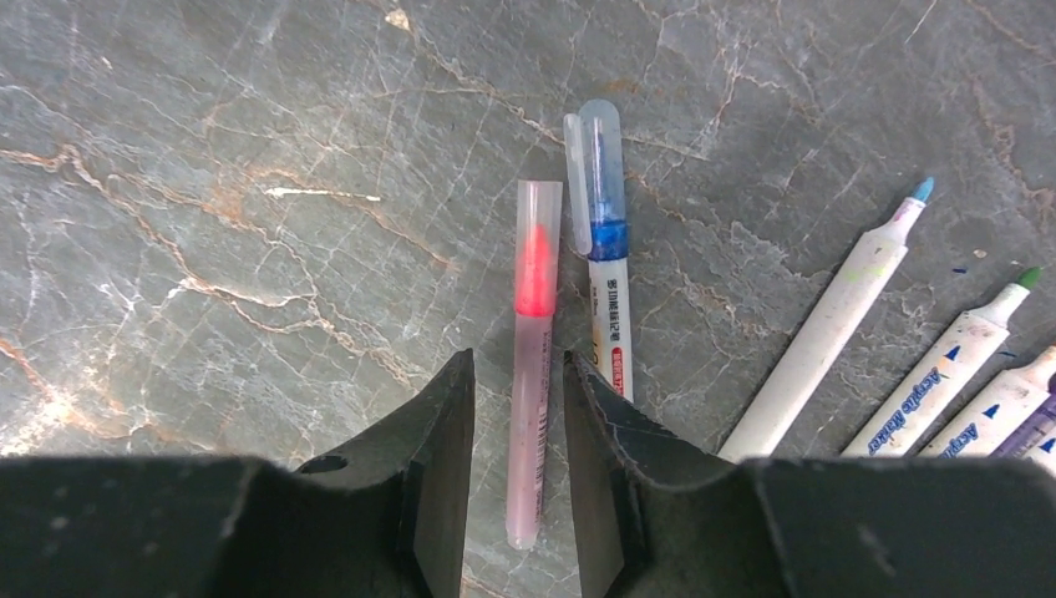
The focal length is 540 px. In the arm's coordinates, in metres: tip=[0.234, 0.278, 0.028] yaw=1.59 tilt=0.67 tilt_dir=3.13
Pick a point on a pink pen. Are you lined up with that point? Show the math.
Pink pen: pixel (536, 338)
Going straight down, the gripper lands at: (518, 347)
Error right in the picture ≈ 0.005 m
Error up in the picture ≈ 0.003 m
Picture right, in the arm's axes = (cos(yaw), sin(yaw)) = (cos(1.59), sin(1.59)) = (-0.019, 1.000)
Picture up, in the arm's axes = (-sin(yaw), cos(yaw)) = (-1.000, -0.019)
Move = error right · picture right + error up · picture up = 0.005 · (-0.019, 1.000) + 0.003 · (-1.000, -0.019) = (-0.003, 0.005) m
Goal = tip + move = (0.234, 0.278) + (-0.003, 0.005) = (0.231, 0.283) m
Length of the move = √((-0.003)² + 0.005²) = 0.006 m
Lined up (within 0.02 m)? 0.006 < 0.02, so yes
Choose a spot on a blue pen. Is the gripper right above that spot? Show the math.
Blue pen: pixel (607, 249)
Going straight down, the gripper lands at: (518, 347)
Error right in the picture ≈ 0.025 m
Error up in the picture ≈ 0.031 m
Picture right, in the arm's axes = (cos(yaw), sin(yaw)) = (cos(1.59), sin(1.59)) = (-0.019, 1.000)
Picture up, in the arm's axes = (-sin(yaw), cos(yaw)) = (-1.000, -0.019)
Move = error right · picture right + error up · picture up = 0.025 · (-0.019, 1.000) + 0.031 · (-1.000, -0.019) = (-0.031, 0.024) m
Goal = tip + move = (0.234, 0.278) + (-0.031, 0.024) = (0.203, 0.302) m
Length of the move = √((-0.031)² + 0.024²) = 0.039 m
Lined up (within 0.02 m)? 0.039 ≥ 0.02, so no
